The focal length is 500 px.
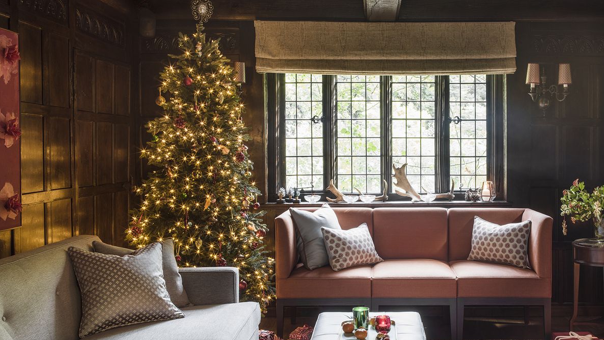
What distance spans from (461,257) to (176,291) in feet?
7.99

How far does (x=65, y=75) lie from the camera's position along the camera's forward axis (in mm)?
3441

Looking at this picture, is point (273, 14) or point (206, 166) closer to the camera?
point (206, 166)

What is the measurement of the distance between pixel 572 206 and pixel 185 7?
3679mm

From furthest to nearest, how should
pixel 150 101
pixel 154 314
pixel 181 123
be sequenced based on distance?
pixel 150 101, pixel 181 123, pixel 154 314

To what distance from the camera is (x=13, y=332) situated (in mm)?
2145

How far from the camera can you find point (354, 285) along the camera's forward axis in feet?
12.1

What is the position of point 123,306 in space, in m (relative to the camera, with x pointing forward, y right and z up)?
(2.62, -0.94, -0.72)

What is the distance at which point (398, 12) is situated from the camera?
14.8ft

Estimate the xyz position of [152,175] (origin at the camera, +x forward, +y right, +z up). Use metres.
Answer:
(4.13, -1.24, -0.05)

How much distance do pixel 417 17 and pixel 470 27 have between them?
49cm

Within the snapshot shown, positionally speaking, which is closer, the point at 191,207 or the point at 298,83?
the point at 191,207

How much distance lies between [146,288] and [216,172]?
4.33 feet

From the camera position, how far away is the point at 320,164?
4.84 meters

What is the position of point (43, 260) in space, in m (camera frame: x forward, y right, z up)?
(2.53, -1.31, -0.46)

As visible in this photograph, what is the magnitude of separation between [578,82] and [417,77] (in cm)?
143

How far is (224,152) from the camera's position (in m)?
3.80

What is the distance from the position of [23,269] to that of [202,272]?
1006 mm

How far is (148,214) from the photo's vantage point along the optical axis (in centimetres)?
384

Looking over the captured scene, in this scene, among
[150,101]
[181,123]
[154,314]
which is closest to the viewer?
[154,314]

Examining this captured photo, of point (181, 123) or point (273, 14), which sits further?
point (273, 14)

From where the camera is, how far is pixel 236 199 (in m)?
3.89

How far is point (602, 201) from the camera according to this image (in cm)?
376
